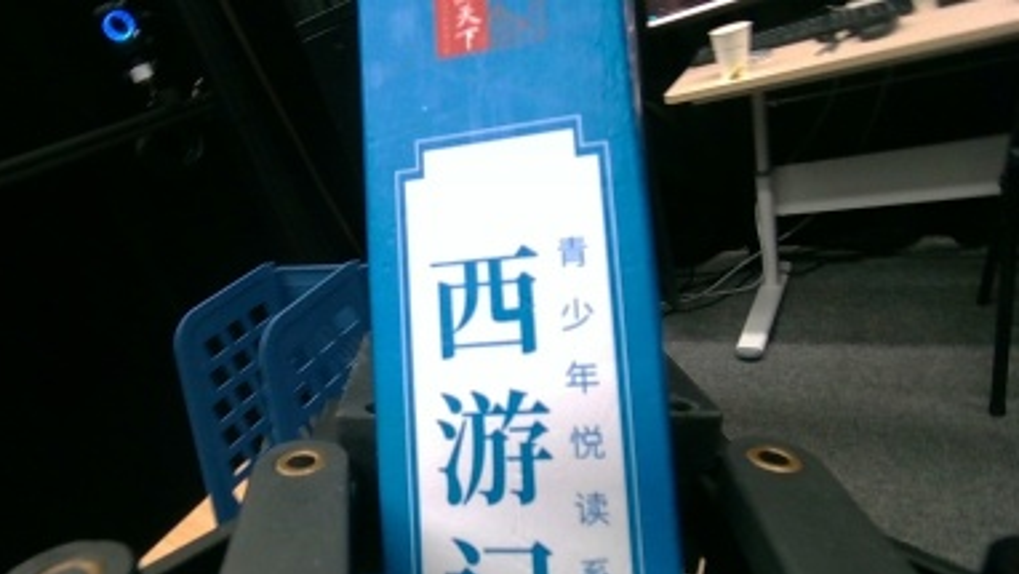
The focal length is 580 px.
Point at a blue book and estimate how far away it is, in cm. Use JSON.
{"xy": [526, 457], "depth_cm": 6.8}
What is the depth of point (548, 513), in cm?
6.7
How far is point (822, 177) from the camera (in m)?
1.605
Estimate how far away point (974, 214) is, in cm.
161.3
